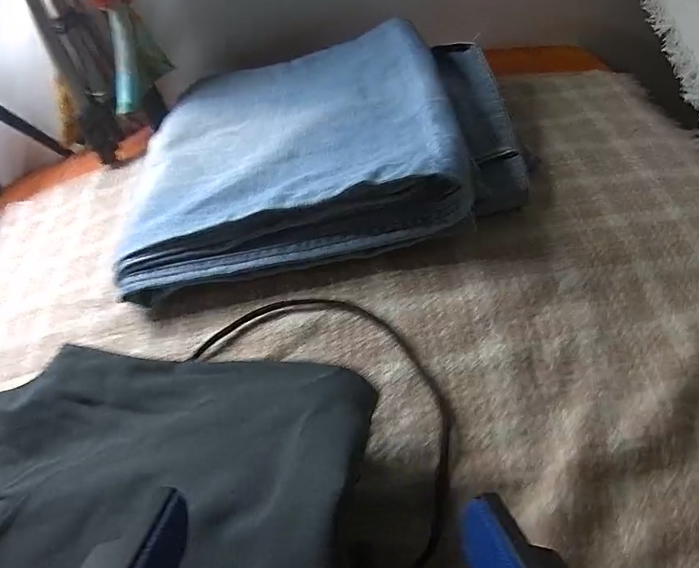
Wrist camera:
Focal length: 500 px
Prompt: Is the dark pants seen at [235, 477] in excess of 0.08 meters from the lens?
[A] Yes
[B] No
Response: [A]

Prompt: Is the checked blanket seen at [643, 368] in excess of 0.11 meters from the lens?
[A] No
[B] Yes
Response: [B]

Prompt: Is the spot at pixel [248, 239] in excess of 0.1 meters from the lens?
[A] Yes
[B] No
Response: [A]

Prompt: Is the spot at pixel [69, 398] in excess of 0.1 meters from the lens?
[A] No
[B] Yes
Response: [B]

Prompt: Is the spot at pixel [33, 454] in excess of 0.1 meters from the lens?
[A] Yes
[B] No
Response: [A]

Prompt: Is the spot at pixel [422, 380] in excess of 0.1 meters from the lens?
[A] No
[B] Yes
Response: [B]

